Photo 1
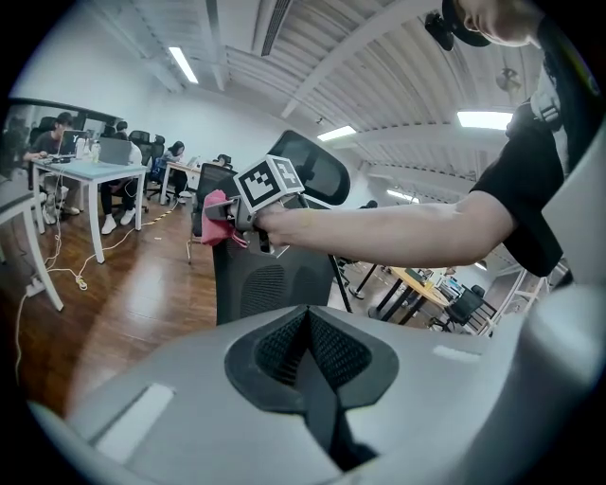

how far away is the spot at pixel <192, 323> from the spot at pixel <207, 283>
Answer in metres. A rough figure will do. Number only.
0.4

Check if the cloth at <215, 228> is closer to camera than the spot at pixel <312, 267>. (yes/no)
yes

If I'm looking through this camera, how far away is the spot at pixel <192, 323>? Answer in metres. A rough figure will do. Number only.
0.7

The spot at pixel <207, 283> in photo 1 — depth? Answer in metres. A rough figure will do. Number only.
1.1

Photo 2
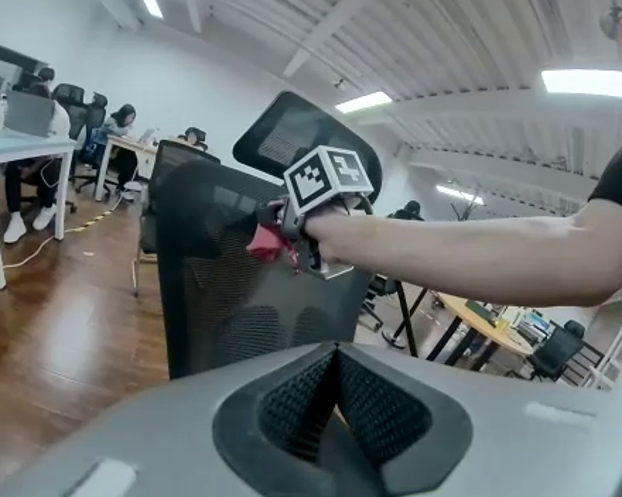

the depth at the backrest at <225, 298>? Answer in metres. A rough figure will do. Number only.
0.3

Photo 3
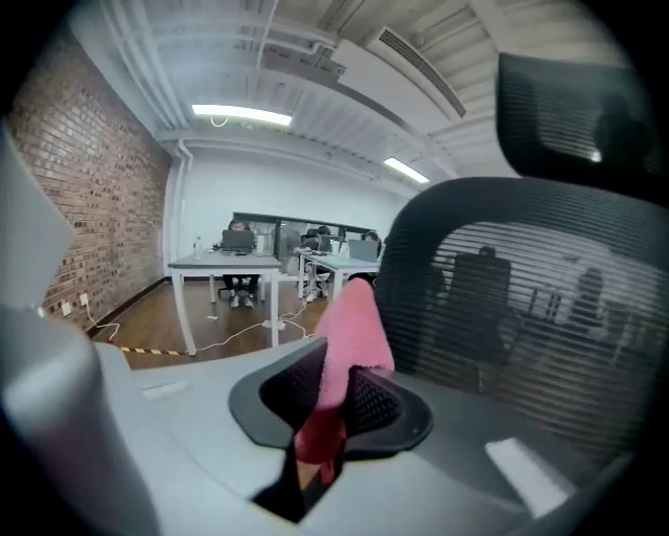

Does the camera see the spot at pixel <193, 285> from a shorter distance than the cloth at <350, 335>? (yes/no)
no

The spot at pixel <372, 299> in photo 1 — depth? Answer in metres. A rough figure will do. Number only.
2.1

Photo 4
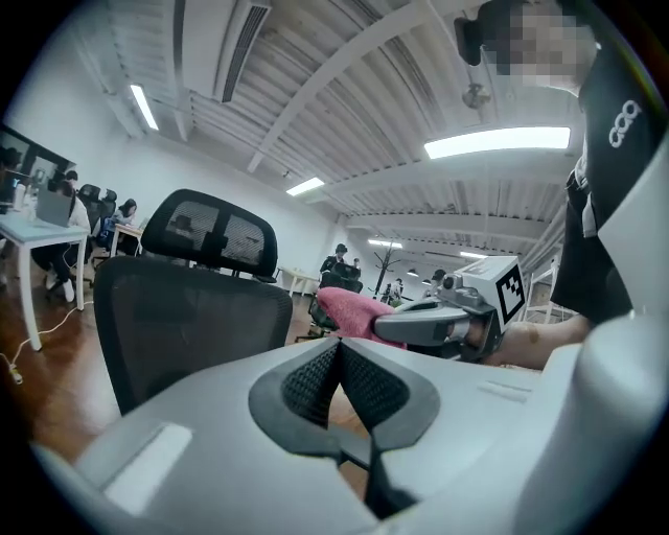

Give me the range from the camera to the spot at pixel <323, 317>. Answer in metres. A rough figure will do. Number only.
1.8

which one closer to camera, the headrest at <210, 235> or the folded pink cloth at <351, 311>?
folded pink cloth

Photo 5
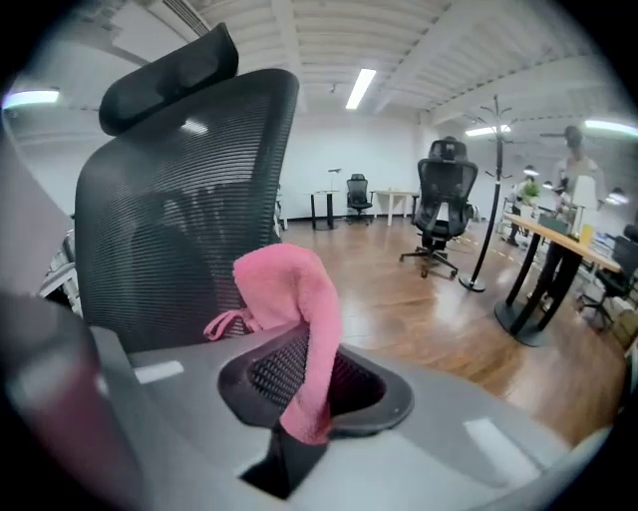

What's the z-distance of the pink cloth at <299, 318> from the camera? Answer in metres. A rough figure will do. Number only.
0.1

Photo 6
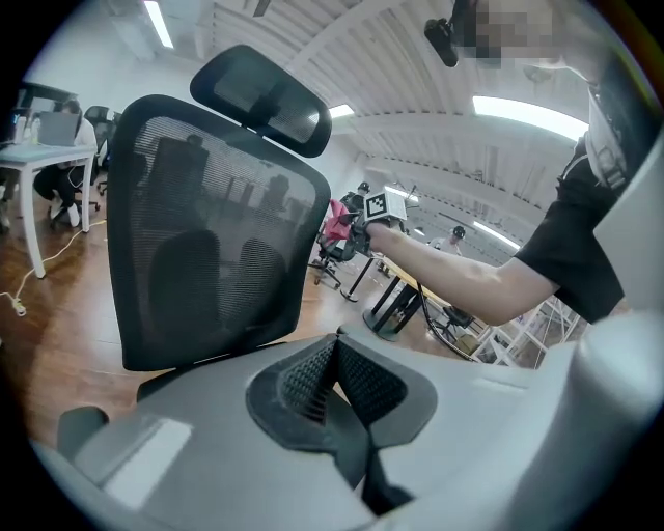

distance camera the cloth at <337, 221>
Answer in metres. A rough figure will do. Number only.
0.5

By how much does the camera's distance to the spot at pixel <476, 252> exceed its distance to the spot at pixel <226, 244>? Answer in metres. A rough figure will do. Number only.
3.4

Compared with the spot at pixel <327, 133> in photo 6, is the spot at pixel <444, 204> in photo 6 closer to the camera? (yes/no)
no

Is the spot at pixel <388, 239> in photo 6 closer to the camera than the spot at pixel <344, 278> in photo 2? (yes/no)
yes

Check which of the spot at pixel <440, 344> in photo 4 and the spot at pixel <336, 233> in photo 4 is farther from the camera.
spot at pixel <336, 233> in photo 4

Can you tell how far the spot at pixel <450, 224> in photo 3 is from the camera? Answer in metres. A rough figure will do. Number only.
0.1

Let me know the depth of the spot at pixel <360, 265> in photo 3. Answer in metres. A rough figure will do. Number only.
1.5

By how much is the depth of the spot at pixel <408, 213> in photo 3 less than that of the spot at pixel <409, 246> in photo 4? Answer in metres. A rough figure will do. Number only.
4.7

